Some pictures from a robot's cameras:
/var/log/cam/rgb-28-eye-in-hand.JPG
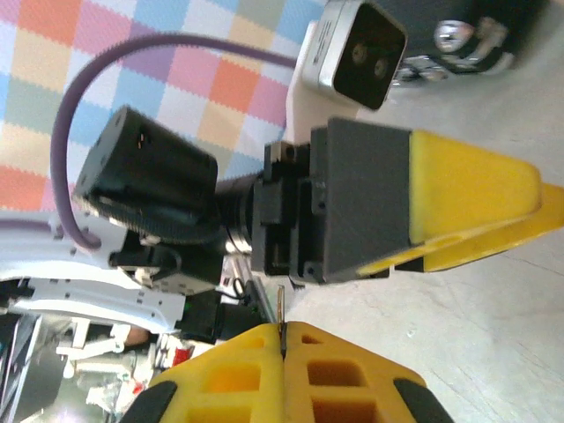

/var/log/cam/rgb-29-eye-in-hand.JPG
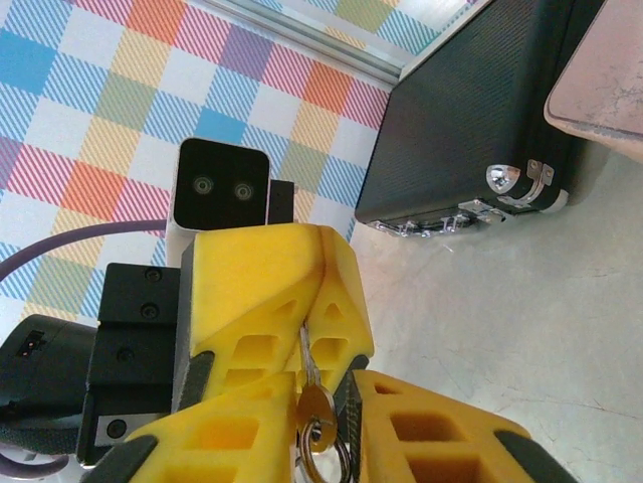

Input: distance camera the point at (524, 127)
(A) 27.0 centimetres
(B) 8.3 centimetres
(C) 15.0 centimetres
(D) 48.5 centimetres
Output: (A) 27.0 centimetres
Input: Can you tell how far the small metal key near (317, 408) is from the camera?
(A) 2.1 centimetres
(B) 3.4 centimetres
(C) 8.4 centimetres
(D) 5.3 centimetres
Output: (C) 8.4 centimetres
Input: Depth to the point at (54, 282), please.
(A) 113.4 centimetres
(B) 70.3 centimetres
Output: (B) 70.3 centimetres
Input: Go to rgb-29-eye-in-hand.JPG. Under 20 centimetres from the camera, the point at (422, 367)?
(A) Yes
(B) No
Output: (B) No
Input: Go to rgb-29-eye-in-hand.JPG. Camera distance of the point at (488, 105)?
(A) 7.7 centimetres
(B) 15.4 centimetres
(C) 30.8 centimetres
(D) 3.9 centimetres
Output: (C) 30.8 centimetres
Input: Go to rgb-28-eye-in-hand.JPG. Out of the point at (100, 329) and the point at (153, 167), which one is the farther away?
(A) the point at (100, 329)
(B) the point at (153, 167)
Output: (A) the point at (100, 329)
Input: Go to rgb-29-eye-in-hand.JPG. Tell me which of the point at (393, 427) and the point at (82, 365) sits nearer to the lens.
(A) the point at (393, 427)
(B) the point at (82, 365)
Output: (A) the point at (393, 427)
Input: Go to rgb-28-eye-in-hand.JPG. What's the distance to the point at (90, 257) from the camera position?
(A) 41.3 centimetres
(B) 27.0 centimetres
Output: (B) 27.0 centimetres
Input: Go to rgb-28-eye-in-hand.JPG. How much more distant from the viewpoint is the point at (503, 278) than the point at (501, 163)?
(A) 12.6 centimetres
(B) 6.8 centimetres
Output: (A) 12.6 centimetres
